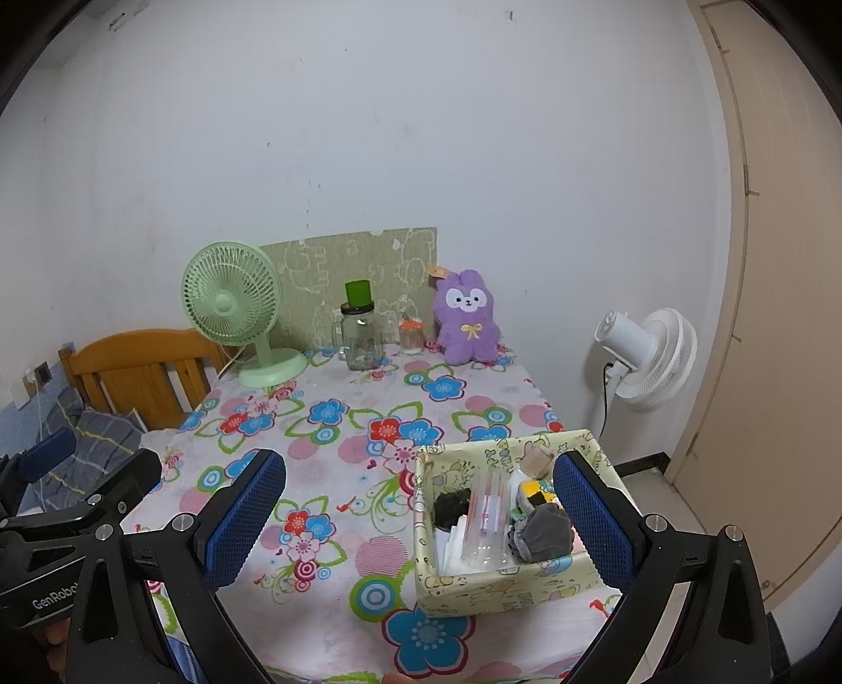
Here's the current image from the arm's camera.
What is the Euclidean distance between the yellow patterned fabric box @ [442, 469] and the grey cloth @ [542, 535]? No need to be exact.
133 millimetres.
What is the direct line distance between the white floor fan @ [653, 352] and the purple plush rabbit @ [463, 305]? No need to be exact.
493 millimetres.
Depth estimate for the yellow patterned fabric box @ [442, 469], please. No need to be exact.
328 millimetres.
How wide is the purple plush rabbit @ [463, 305], for grasping purposes? No need to be exact.
117 millimetres.
Which one is less deep in the scene, the grey cloth @ [542, 535] or the white floor fan @ [653, 352]?
The grey cloth.
